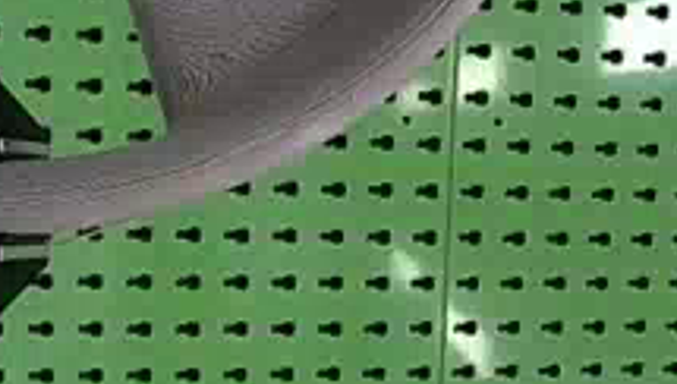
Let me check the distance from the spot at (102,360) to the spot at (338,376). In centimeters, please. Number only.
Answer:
25.0
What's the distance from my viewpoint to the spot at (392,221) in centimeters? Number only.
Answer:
72.8
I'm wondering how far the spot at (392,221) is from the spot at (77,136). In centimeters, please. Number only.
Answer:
33.5
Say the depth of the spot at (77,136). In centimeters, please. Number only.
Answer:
67.8
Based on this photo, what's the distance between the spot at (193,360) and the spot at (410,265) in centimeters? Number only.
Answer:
25.1
